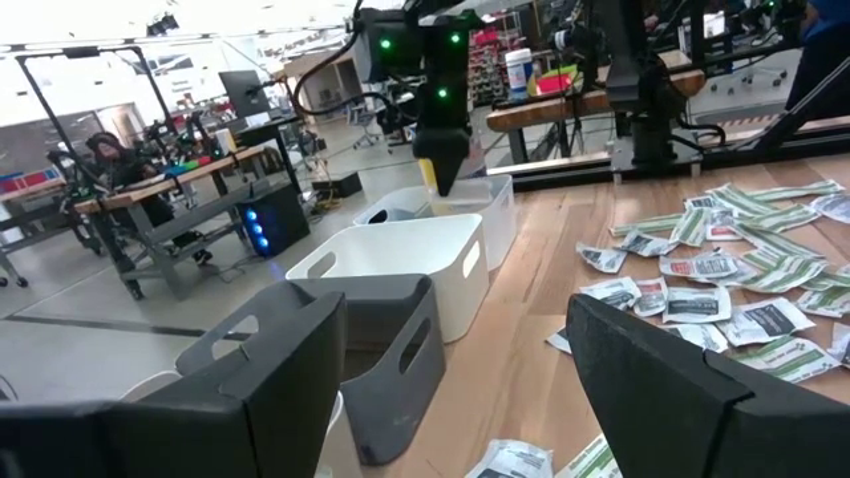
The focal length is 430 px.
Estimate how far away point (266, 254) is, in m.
3.485
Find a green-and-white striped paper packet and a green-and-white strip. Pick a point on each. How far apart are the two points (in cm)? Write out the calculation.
Green-and-white striped paper packet: at (688, 231), depth ≈ 48.5 cm
Green-and-white strip: at (794, 217), depth ≈ 45.7 cm
Difference across the image ≈ 9.9 cm
Depth difference = 48.5 - 45.7 = 2.8 cm
Total distance = √(difference across the image² + depth difference²) = √(9.9² + 2.8²) = 10.3 cm
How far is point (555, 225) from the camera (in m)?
0.606
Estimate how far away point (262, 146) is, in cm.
352.3
